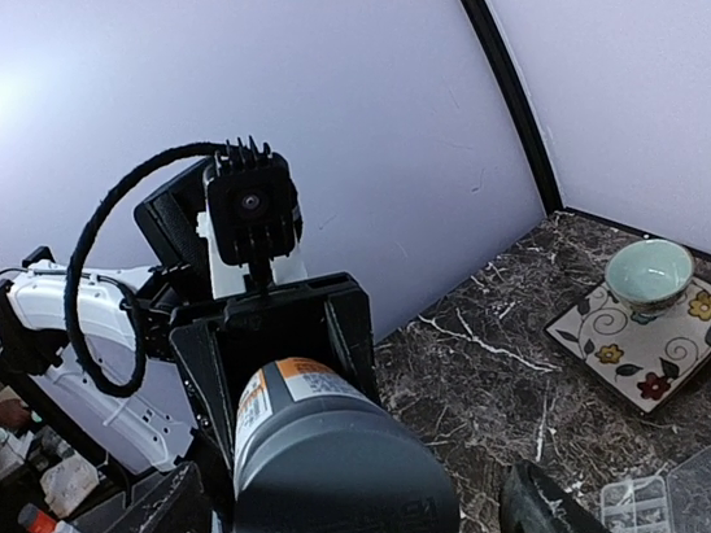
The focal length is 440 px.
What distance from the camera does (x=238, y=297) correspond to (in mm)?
221

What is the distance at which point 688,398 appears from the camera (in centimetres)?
37.9

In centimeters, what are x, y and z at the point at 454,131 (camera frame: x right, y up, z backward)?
(17.4, 23.6, -74.2)

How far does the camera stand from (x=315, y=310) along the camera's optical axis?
0.707ft

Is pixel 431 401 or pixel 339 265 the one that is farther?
pixel 339 265

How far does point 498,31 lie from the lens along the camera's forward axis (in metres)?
0.684

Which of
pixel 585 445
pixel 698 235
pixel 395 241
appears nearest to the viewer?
pixel 585 445

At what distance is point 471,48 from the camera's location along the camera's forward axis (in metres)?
0.706

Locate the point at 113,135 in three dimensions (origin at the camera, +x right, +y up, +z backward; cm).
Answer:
(-35.2, 19.0, -56.2)

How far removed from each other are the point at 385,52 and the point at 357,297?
22.70 inches

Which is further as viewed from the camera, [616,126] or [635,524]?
[616,126]

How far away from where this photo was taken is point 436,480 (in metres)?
0.088

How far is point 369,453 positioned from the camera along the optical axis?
86 millimetres

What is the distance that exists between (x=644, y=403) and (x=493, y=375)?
214mm

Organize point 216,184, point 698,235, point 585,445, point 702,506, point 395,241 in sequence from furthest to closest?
point 395,241
point 698,235
point 585,445
point 702,506
point 216,184

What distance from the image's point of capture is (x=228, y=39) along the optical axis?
1.891 ft

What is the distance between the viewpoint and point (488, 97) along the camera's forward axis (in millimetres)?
746

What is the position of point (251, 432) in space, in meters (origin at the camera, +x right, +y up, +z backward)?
(-0.028, -0.044, -0.110)

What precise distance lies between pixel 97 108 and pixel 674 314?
83.3 cm

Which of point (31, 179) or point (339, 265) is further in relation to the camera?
point (339, 265)

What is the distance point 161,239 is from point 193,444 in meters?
0.338

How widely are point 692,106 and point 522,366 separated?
41.6 cm

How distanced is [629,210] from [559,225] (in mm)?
139
